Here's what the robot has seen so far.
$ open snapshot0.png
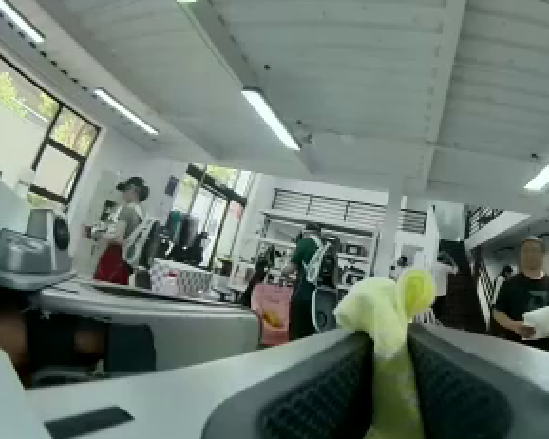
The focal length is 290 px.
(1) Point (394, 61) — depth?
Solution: 2.07 meters
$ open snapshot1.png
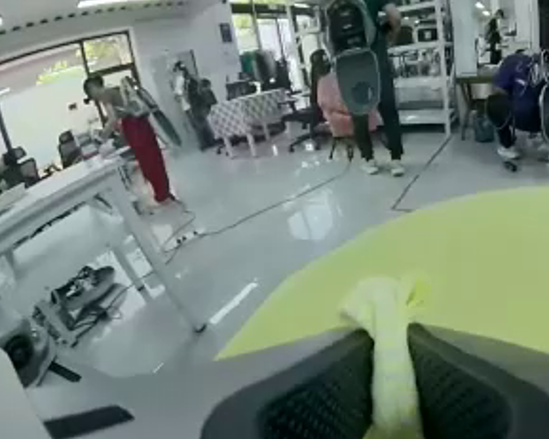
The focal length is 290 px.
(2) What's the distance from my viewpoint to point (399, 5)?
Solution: 2.45 meters
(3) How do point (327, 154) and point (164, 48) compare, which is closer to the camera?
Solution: point (327, 154)
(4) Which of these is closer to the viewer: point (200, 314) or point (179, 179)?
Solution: point (200, 314)
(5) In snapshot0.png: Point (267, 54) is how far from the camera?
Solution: 2.61 meters
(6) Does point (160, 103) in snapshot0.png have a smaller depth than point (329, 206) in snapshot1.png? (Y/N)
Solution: N
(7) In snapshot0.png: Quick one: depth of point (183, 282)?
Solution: 4.21 meters
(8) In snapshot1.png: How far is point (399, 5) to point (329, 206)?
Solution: 2.49 meters
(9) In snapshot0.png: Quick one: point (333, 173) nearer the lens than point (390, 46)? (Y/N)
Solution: N
